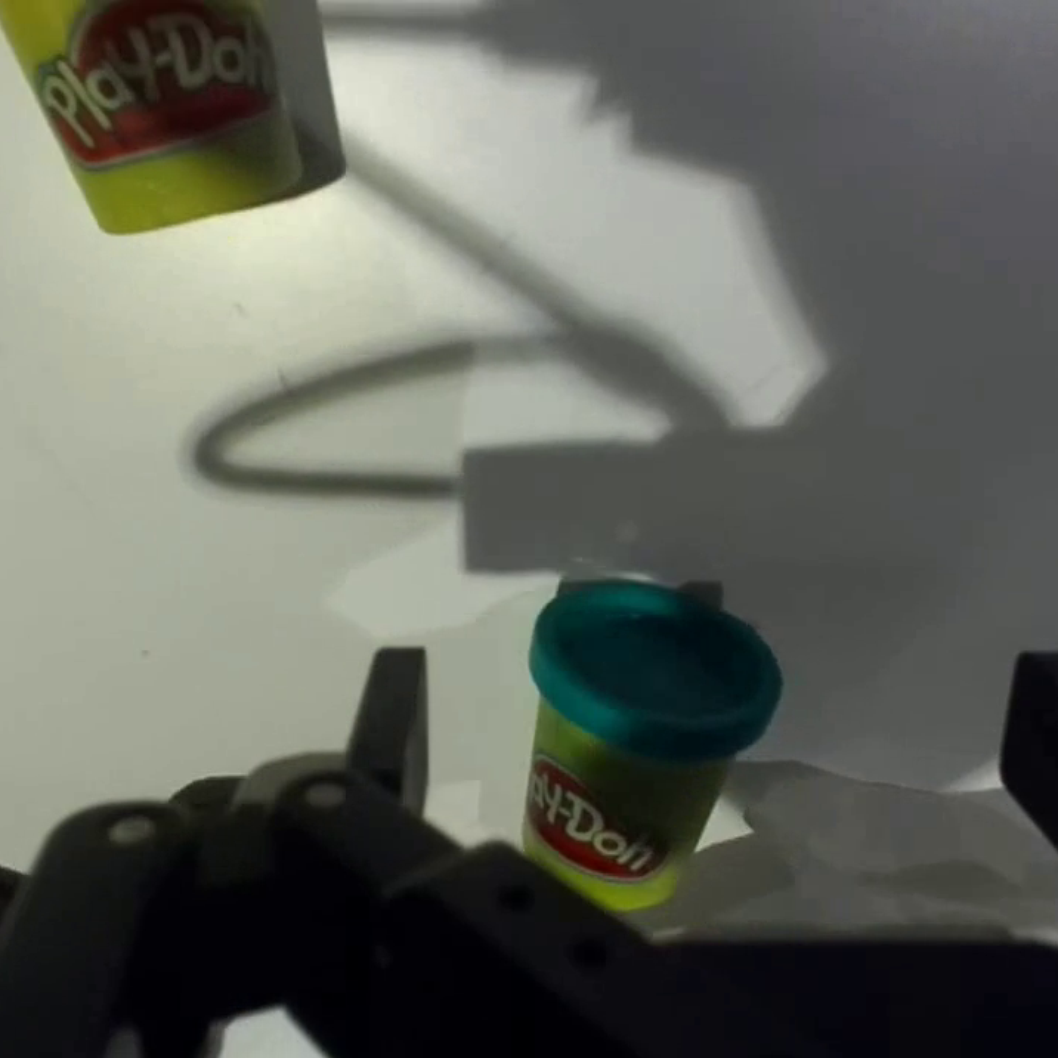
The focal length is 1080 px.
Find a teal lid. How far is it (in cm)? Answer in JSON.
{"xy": [650, 671], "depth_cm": 22.1}
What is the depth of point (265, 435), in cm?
23.2
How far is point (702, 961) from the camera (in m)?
0.091
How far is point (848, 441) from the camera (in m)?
0.230
